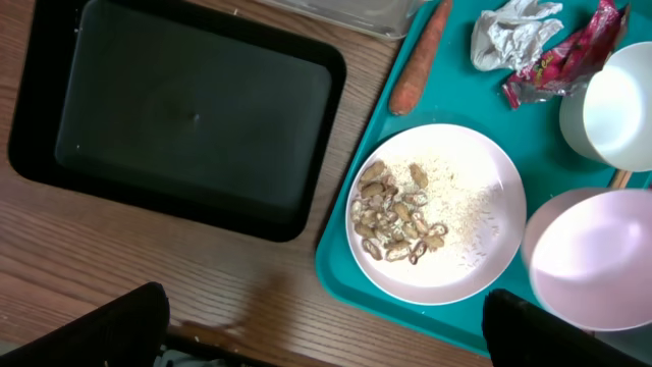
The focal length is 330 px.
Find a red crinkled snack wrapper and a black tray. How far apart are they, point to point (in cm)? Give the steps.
Red crinkled snack wrapper: pixel (562, 71), depth: about 32.2 cm
Black tray: pixel (177, 127), depth: about 32.6 cm
Difference in the image plane: about 38.4 cm
Depth difference = 32.6 - 32.2 = 0.4 cm
Total distance = sqrt(difference in the image plane^2 + depth difference^2) = sqrt(38.4^2 + 0.4^2) = 38.4 cm
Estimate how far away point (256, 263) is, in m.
0.348
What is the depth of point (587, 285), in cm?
32.1
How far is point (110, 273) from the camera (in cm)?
33.9
